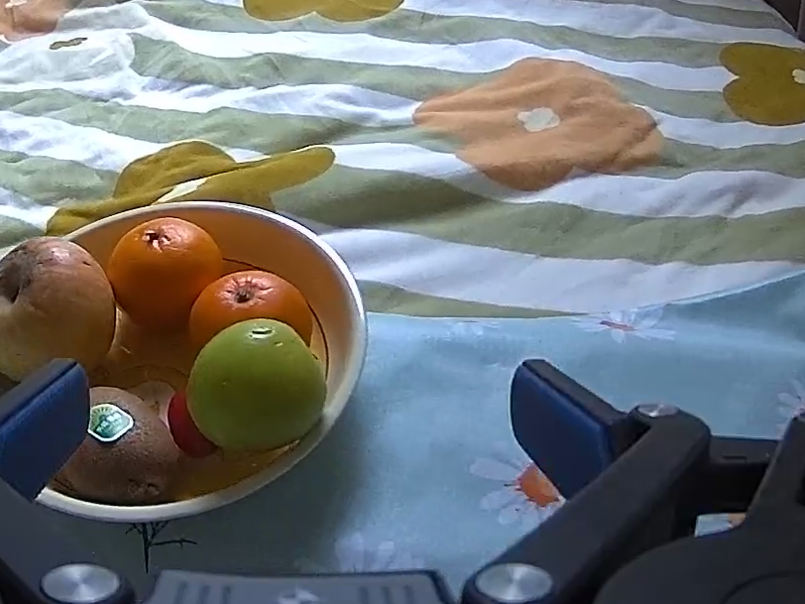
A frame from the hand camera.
Operator: Suppose a camera move to centre the green apple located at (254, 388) is too small. Which side of centre will the green apple still be on, right or left?
Robot: left
Operator: In a 1x2 grid whose cells are indexed by decreasing x, which cell contains the bowl located at (149, 365), column 0 or column 1?
Robot: column 1
